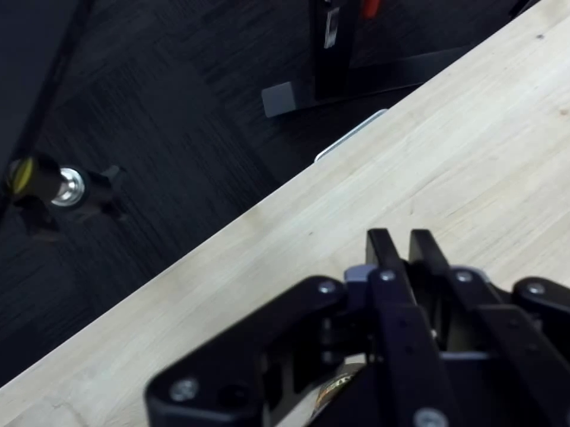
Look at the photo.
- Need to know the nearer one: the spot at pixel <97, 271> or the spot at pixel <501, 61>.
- The spot at pixel <501, 61> sits closer.
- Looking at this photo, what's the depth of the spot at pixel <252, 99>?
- Roughly 125 cm.
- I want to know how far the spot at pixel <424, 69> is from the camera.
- Somewhere near 115 cm.
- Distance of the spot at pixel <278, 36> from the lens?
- 125 cm, roughly.
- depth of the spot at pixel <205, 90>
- Its depth is about 126 cm.
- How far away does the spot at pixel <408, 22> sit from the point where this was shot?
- That's 122 cm.
